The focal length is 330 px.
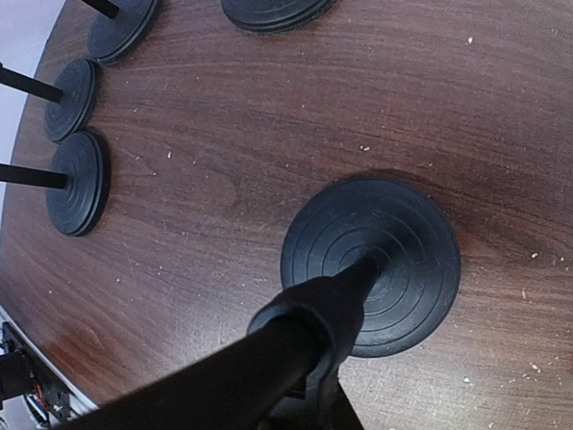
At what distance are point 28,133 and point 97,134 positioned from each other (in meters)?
0.203

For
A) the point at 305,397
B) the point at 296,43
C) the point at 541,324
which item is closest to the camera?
the point at 305,397

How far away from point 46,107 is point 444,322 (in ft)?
1.540

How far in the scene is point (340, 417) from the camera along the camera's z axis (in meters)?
0.066

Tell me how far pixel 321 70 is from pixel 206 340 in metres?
0.219

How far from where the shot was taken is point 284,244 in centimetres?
20.6

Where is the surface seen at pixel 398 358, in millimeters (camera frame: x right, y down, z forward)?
(71, 92, 187)

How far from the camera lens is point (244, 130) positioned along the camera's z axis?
0.236 m

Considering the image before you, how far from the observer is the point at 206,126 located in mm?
248

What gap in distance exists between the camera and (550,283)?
6.14 inches

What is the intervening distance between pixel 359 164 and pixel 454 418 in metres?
0.186

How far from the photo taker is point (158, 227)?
10.19 inches

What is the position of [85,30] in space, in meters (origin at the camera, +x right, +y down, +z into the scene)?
(-0.279, -0.252, 0.339)

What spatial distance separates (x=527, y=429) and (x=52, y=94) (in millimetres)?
541

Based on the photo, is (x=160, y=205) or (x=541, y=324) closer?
(x=541, y=324)

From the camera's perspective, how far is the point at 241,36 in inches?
9.60

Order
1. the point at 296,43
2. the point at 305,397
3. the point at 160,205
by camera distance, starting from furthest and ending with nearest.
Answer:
the point at 160,205
the point at 296,43
the point at 305,397

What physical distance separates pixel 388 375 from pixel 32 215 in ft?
1.469

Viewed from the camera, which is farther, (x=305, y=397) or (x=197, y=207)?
(x=197, y=207)

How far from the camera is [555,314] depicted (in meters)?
0.153

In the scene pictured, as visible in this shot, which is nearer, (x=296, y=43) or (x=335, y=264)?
(x=335, y=264)

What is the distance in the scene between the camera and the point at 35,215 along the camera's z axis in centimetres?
34.2

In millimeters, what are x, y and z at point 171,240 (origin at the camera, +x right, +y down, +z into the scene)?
(-93, 20, 253)
